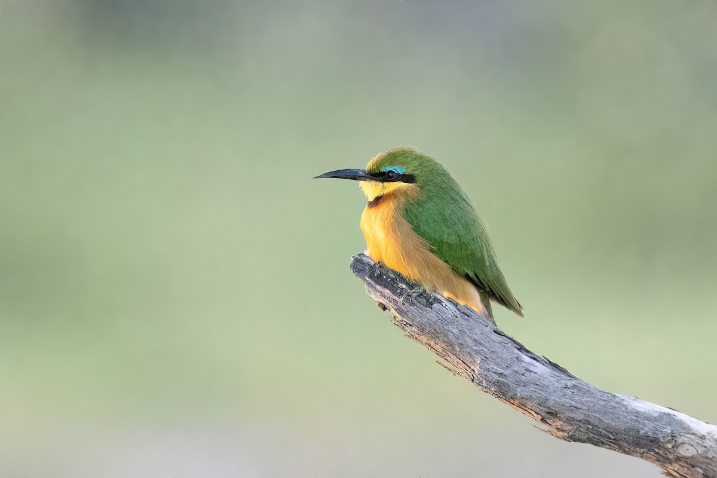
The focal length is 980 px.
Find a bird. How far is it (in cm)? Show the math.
Pixel: (429, 230)
Edges: (368, 162), (520, 316)
Apparent size = sqrt((520 - 368)^2 + (316 - 162)^2) = 216 px
Real size ≈ 9.3 cm
Distance from the camera = focal length * real size / apparent size = 980 * 9.3 / 216 = 42.2 cm
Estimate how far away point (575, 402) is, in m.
0.354
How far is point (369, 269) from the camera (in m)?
0.412
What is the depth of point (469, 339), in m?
0.372
